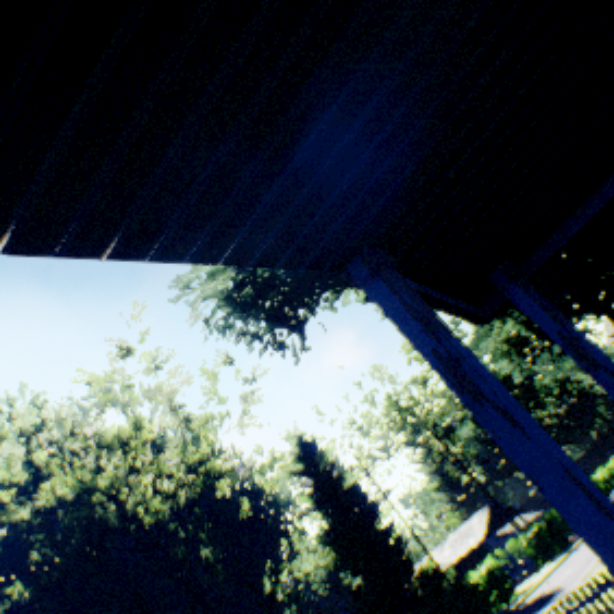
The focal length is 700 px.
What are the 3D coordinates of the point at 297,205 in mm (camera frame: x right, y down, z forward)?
(-69, -541, 3571)

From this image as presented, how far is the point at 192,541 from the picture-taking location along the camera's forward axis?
2455 inches

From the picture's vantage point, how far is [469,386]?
4126 millimetres

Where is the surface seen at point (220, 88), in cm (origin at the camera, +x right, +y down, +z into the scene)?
(-34, -85, 257)

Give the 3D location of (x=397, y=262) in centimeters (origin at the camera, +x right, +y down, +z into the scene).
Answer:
(61, -34, 498)

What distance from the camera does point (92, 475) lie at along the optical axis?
35.2 meters

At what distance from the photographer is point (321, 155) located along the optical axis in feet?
11.0

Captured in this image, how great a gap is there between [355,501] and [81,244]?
5297cm

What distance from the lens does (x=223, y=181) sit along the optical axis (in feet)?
9.94

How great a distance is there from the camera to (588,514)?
380 centimetres

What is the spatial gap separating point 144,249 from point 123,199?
383 mm

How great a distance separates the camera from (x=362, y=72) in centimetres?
305

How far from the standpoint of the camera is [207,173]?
9.56 feet

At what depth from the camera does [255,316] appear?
2683 cm
